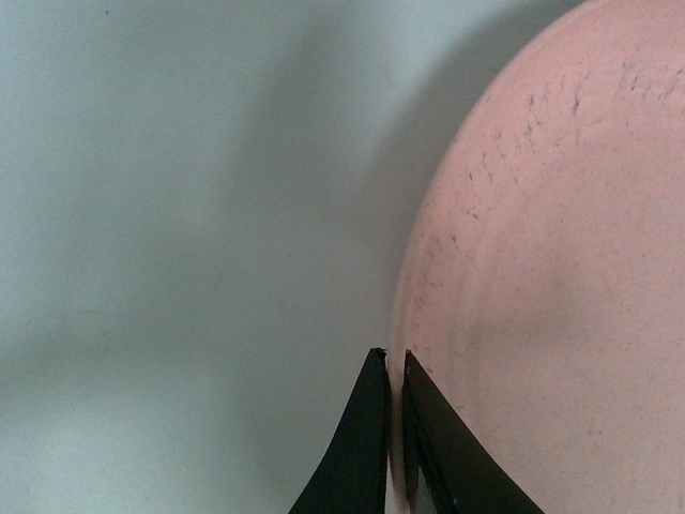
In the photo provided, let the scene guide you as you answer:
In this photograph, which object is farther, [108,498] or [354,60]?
[354,60]

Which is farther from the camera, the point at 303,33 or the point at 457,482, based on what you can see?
the point at 303,33

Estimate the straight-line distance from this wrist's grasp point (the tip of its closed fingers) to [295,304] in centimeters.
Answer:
2.9

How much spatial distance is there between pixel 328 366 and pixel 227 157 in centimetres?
6.4

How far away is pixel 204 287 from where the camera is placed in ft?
0.37

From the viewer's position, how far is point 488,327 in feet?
0.39

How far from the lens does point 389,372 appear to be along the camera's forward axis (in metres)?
0.09

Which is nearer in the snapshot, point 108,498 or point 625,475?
point 108,498

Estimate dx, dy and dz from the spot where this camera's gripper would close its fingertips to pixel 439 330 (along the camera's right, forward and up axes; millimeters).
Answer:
(17, 11, 4)

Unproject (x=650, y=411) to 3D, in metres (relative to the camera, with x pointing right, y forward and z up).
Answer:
(0.095, 0.130, -0.046)

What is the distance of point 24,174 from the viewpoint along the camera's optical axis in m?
0.10

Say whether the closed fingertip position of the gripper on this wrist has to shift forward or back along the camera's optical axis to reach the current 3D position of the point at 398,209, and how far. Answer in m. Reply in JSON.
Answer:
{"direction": "forward", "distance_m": 0.025}

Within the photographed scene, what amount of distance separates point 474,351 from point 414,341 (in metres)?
0.02

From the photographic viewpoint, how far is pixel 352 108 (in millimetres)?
125

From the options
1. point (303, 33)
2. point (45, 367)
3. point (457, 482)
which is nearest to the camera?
point (457, 482)

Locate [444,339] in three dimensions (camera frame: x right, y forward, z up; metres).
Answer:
(0.027, 0.113, -0.020)

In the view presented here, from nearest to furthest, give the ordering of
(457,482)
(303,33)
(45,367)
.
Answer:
1. (457,482)
2. (45,367)
3. (303,33)

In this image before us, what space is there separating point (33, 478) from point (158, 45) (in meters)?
0.11

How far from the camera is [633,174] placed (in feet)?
0.43

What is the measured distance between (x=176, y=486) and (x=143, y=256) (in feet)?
0.20

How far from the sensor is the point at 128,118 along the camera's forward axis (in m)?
0.11

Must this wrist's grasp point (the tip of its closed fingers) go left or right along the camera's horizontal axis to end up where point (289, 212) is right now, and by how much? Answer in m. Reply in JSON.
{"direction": "left", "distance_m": 0.024}

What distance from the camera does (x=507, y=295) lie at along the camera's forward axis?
0.393 ft

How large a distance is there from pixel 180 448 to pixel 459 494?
77 millimetres

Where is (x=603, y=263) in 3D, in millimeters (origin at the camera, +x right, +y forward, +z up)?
(79, 128, 0)

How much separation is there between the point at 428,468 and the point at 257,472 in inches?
2.43

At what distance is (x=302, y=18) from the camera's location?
122 millimetres
